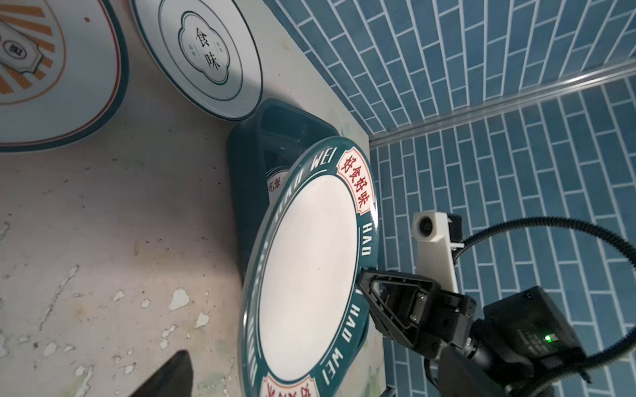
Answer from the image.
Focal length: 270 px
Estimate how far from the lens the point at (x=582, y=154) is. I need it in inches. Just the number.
26.5

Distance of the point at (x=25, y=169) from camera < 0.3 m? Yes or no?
Yes

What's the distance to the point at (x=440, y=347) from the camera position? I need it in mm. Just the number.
224

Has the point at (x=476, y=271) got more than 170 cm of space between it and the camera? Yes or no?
No

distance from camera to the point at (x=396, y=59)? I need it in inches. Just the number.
25.0

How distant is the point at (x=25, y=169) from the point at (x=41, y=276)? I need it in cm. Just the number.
7.0

